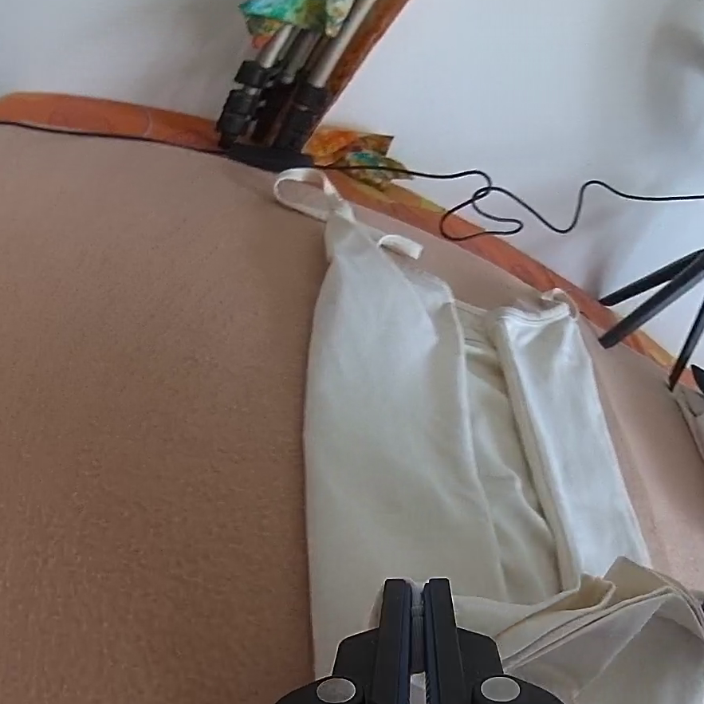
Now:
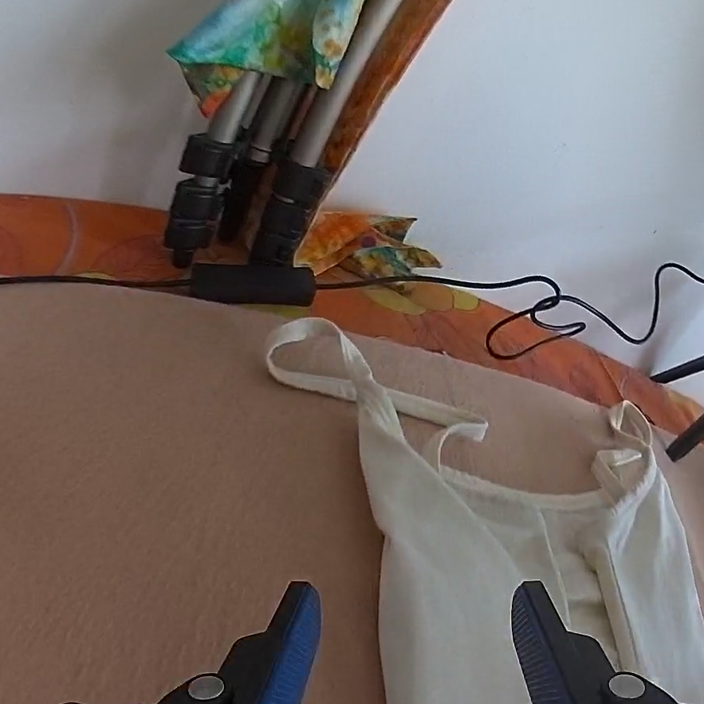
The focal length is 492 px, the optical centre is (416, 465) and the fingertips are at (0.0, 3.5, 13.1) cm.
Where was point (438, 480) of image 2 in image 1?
[372, 244]
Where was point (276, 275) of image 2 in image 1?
[288, 156]
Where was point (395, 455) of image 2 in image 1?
[346, 227]
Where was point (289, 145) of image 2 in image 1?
[306, 73]
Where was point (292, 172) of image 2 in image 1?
[307, 90]
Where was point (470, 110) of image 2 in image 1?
[435, 63]
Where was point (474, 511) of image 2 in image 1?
[397, 270]
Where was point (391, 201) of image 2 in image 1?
[375, 124]
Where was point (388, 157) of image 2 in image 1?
[376, 94]
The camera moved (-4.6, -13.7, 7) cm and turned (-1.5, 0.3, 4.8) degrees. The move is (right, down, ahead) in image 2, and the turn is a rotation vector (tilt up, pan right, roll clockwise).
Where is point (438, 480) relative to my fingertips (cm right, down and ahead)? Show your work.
Match in image 1: (372, 244)
Lens distortion: too large to triangulate
Depth ≈ 18.9 cm
Right of the camera = (x − centre x) × depth ÷ focal length = (438 − 416) × 18.9 ÷ 492 = 0.8 cm
Down from the camera = (y − centre y) × depth ÷ focal length = (480 − 465) × 18.9 ÷ 492 = 0.6 cm
From the fingertips = (right, down, depth) − fingertips = (0.8, 0.6, 18.9) − (0.0, 3.5, 13.1) = (0.8, -2.9, 5.8) cm
Between the fingers? no
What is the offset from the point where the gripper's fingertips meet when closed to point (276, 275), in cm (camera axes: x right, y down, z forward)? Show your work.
Match in image 1: (288, 156)
Lens distortion: too large to triangulate
Depth ≈ 23.9 cm
Right of the camera ≈ -7.4 cm
Down from the camera ≈ -10.0 cm
From the fingertips = (right, down, depth) − fingertips = (-7.4, -10.0, 23.9) − (0.0, 3.5, 13.1) = (-7.4, -13.5, 10.8) cm
Between the fingers? no
